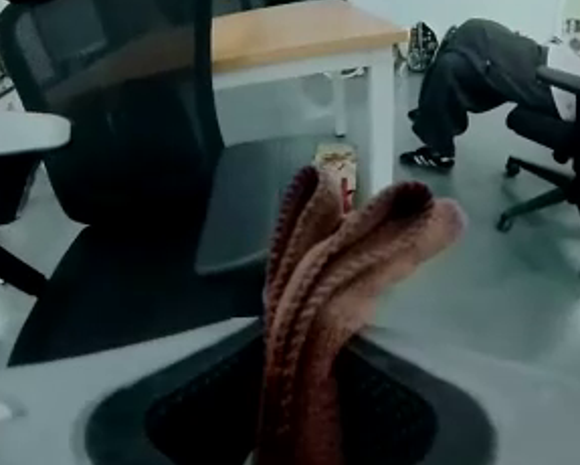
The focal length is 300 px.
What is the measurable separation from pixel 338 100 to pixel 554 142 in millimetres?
1081

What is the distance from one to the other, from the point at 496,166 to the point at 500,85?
545mm

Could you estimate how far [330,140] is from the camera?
1.63 meters

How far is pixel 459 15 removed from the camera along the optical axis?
2.10 m

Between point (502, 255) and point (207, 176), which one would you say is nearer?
point (207, 176)

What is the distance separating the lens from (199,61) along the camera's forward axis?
494 mm

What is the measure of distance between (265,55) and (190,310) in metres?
0.49

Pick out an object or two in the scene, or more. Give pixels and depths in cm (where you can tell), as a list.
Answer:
- cloth [328, 294]: 9.1 cm
- wooden desk [300, 31]
- chair [118, 85]: 51.1 cm

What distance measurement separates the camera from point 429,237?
0.321 ft

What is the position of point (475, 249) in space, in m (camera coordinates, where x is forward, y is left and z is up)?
(0.994, -0.653, -0.079)

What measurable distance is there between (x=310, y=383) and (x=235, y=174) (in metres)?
0.29

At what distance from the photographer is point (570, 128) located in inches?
26.12

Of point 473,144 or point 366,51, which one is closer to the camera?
point 366,51

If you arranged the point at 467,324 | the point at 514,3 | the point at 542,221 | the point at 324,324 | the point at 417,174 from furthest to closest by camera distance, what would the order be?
1. the point at 514,3
2. the point at 417,174
3. the point at 542,221
4. the point at 467,324
5. the point at 324,324

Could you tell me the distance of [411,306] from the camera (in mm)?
917

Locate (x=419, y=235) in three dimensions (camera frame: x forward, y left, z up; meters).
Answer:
(0.097, -0.042, -0.002)

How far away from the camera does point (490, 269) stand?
93.0 centimetres

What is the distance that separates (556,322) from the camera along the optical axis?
75.3cm
